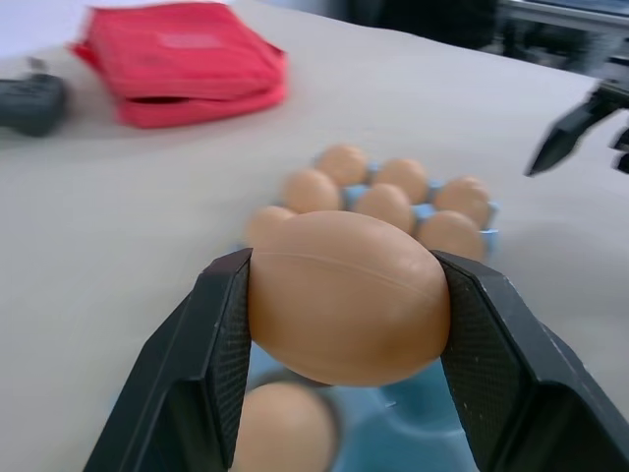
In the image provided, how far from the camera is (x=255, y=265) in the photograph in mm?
93

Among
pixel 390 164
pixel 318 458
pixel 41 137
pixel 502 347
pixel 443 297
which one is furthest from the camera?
pixel 41 137

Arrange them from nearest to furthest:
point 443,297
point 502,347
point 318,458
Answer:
point 502,347 < point 443,297 < point 318,458

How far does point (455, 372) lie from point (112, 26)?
556mm

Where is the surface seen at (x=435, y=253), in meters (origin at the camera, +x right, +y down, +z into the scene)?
(0.031, 0.004, 0.099)

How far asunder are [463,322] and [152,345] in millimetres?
60

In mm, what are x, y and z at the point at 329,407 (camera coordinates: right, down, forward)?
(6, 70, 158)

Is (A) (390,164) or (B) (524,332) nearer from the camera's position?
(B) (524,332)

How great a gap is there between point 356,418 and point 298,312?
9.5 centimetres

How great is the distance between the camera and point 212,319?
0.068 m

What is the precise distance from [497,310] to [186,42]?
49.9 cm

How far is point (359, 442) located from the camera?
154mm

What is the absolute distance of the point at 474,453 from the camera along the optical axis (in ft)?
0.238

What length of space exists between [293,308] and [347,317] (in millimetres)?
12

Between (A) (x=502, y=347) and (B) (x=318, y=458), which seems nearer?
(A) (x=502, y=347)

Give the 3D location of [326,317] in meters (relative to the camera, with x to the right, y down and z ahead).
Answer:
(0.003, 0.017, 0.083)

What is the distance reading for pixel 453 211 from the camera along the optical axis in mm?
248

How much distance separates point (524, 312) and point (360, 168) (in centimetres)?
23.8

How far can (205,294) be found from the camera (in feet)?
0.245

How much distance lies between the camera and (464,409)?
0.255ft

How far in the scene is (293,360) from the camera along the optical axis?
3.43 inches

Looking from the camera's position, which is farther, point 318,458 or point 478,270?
point 318,458

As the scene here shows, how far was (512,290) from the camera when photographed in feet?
0.243
